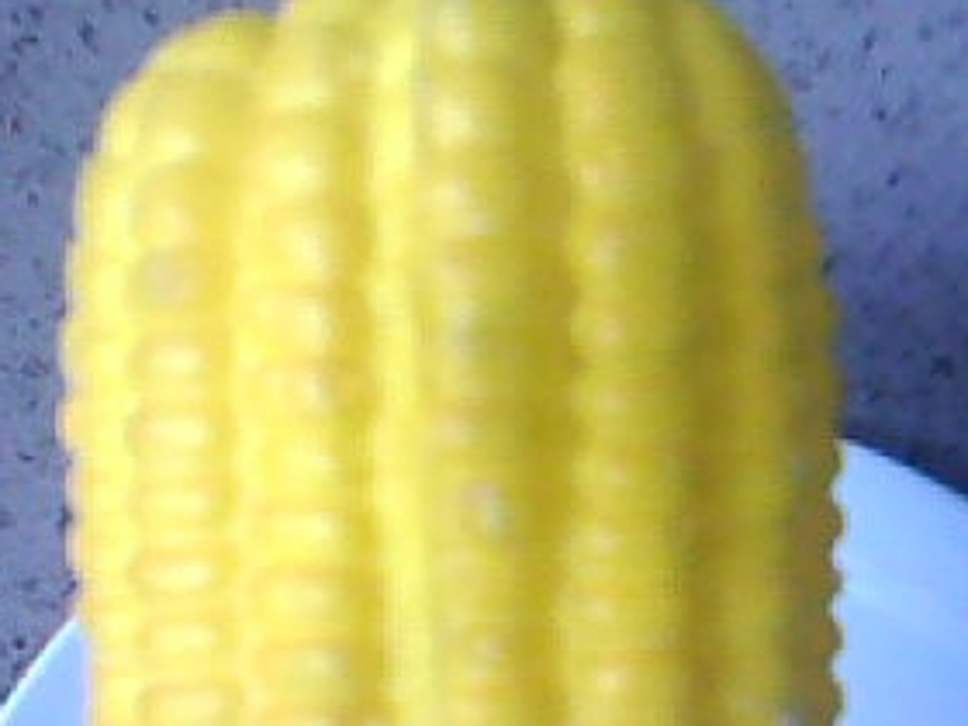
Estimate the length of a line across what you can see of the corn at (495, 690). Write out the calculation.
Real size: about 4.4 cm
Endpoints: (97, 694), (830, 688)
Size in pixels = sqrt((830 - 97)^2 + (694 - 688)^2) = 733 px
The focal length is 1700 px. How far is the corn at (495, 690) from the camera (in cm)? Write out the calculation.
Depth = focal length * real size / size in pixels = 1700 * 4.4 / 733 = 10.2 cm
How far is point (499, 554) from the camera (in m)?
0.09
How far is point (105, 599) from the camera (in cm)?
10.2
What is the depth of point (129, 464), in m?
0.10
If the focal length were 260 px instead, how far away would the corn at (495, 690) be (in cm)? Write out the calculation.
Depth = focal length * real size / size in pixels = 260 * 4.4 / 733 = 1.6 cm
